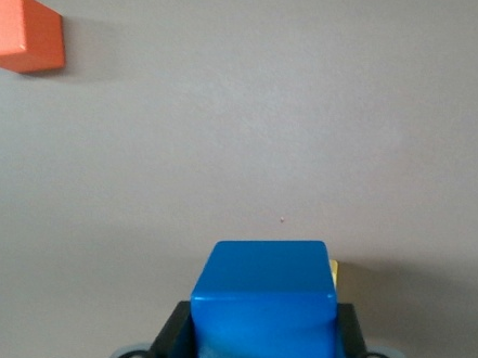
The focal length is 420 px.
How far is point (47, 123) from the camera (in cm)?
38.4
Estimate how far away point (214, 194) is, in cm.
36.5
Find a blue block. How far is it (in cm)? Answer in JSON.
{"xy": [263, 299], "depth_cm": 13.8}
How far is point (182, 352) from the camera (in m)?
0.135
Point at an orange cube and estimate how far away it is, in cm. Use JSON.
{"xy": [15, 32], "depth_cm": 33.2}
